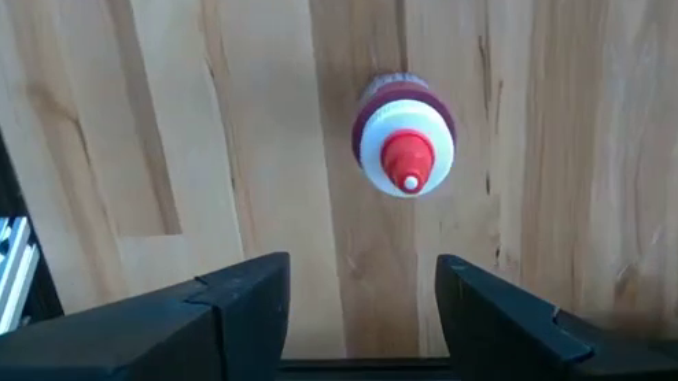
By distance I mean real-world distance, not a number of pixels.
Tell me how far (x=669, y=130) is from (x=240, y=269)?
21.8cm

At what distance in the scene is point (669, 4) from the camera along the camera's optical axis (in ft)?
0.644

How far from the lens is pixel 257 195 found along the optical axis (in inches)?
9.55

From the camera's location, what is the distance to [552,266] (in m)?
0.241

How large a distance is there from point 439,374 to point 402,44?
0.182 metres

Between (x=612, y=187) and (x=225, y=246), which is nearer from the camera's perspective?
(x=612, y=187)

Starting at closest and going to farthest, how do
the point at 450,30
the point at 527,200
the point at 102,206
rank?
the point at 450,30 → the point at 527,200 → the point at 102,206

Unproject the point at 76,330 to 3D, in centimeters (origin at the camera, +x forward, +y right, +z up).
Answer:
(5.1, -3.1, -1.7)

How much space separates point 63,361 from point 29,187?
0.859 feet

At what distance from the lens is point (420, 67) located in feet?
0.702

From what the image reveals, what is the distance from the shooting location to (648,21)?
0.654 feet

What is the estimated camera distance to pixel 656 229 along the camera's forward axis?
9.01 inches

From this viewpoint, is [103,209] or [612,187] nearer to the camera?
[612,187]

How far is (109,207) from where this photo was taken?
25.3cm

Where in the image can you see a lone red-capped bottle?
[402, 147]

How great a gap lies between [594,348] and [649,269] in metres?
0.216

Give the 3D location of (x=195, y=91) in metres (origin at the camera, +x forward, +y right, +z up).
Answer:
(0.227, -0.074, 0.051)

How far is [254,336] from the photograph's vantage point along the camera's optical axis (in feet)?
0.240
